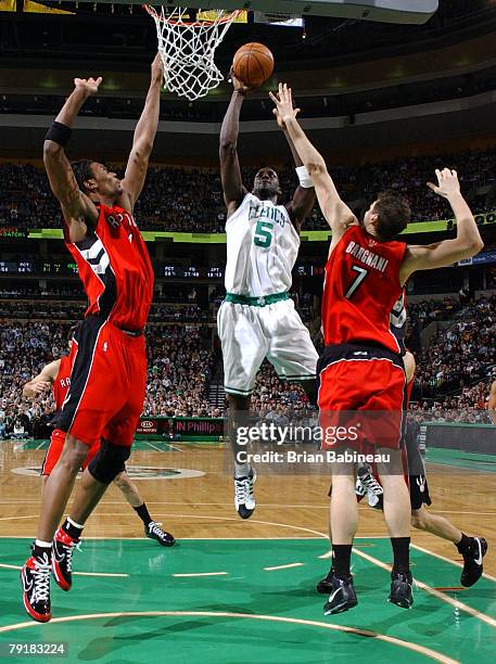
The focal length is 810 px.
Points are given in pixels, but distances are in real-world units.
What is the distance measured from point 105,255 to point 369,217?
1555 mm

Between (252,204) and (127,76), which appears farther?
(127,76)

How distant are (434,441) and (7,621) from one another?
18.0m

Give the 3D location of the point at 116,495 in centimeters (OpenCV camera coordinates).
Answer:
(-194, 241, 1189)

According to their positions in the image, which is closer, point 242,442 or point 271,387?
point 242,442

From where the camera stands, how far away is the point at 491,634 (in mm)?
4477

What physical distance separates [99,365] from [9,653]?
1.56m

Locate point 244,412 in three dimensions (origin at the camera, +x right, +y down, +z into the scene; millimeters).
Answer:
(-25, 626, 6250)

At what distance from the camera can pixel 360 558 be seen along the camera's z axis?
6809mm

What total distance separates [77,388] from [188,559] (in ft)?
8.88

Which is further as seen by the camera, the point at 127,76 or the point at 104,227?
the point at 127,76

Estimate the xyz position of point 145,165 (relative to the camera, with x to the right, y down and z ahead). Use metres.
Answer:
(-0.69, -1.13, 5.45)

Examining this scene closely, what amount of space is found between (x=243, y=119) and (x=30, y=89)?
9.51 metres

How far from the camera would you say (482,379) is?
25266 millimetres

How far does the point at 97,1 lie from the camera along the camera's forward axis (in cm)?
1041

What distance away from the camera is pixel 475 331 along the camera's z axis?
95.8 feet

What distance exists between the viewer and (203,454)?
21.1m

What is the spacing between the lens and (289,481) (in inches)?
579

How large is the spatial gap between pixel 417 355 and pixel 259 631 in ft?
89.8

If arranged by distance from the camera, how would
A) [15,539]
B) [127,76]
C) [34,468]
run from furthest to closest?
[127,76] → [34,468] → [15,539]

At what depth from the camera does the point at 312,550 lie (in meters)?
7.17

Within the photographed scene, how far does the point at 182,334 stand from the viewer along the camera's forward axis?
3456 cm

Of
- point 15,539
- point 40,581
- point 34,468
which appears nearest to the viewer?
point 40,581
